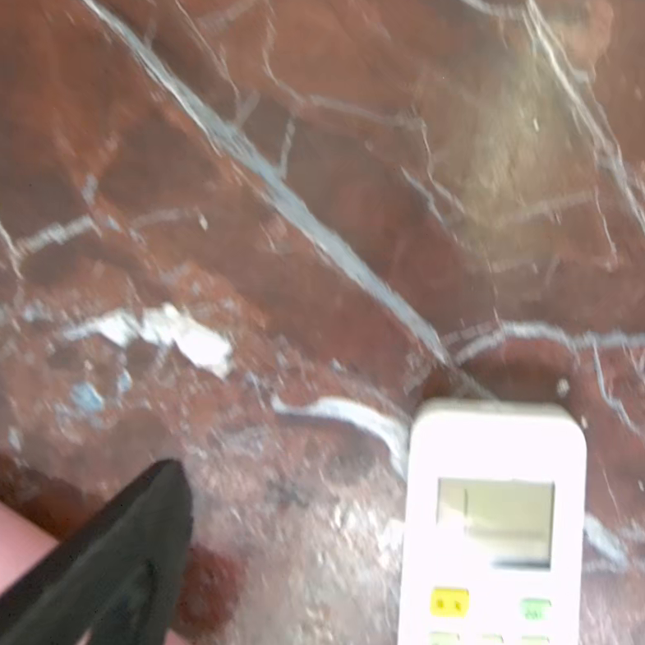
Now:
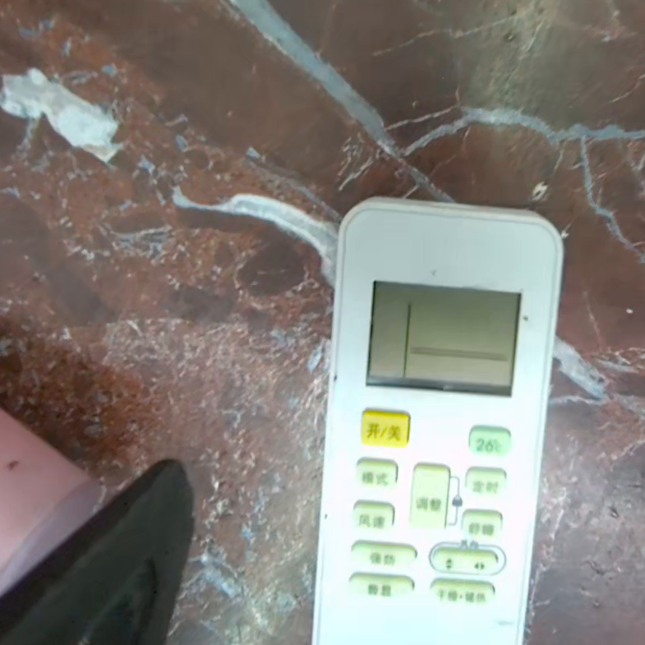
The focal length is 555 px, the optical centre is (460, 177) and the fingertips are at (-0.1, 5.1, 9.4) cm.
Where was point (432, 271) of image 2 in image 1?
[485, 468]
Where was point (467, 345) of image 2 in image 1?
[514, 527]
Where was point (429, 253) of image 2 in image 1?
[482, 452]
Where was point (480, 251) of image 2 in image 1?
[522, 449]
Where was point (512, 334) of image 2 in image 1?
[549, 517]
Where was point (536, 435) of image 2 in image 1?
[573, 605]
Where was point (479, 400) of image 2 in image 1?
[524, 574]
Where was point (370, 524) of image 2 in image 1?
out of view
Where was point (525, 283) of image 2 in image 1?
[558, 474]
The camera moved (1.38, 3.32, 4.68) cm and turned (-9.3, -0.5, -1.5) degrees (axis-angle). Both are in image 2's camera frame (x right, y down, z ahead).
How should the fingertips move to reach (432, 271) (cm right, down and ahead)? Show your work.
Match in image 1: (485, 468)
Lens distortion: small, but non-square pixels can throw off triangulation
Estimated depth ≈ 14.1 cm
Right of the camera ≈ -0.7 cm
Down from the camera ≈ 2.2 cm
From the fingertips = (right, down, depth) - fingertips = (-0.7, 2.2, 14.1) - (-0.1, 5.1, 9.4) = (-0.6, -2.9, 4.7) cm
Would closing now pinch that exact spot? no
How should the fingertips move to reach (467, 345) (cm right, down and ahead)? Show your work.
Match in image 1: (514, 527)
Lens distortion: small, but non-square pixels can throw off triangulation
Estimated depth ≈ 14.3 cm
Right of the camera ≈ 0.2 cm
Down from the camera ≈ 4.0 cm
From the fingertips = (right, down, depth) - fingertips = (0.2, 4.0, 14.3) - (-0.1, 5.1, 9.4) = (0.3, -1.1, 4.9) cm
Would closing now pinch that exact spot? no
